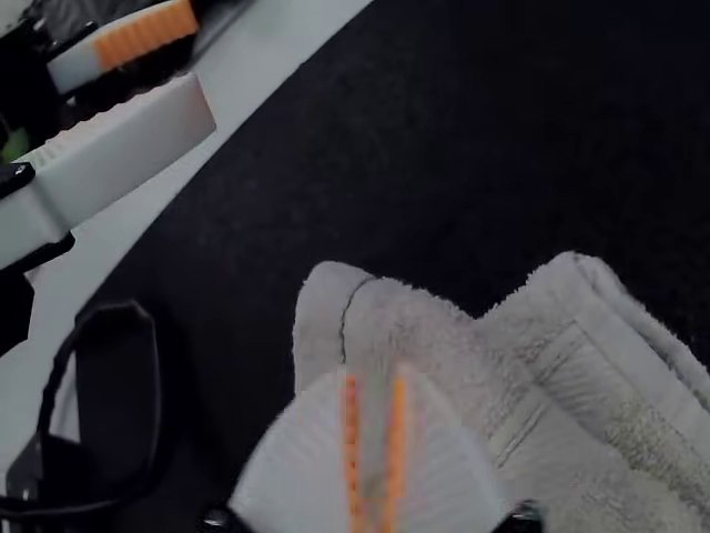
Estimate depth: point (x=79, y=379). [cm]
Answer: About 42.5cm.
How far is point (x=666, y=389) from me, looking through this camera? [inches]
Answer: About 5.1in.
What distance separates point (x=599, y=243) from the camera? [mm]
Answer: About 196mm.
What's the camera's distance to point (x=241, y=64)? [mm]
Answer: About 455mm.
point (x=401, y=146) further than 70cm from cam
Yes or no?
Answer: No.
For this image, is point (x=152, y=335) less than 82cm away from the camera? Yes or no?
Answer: Yes.
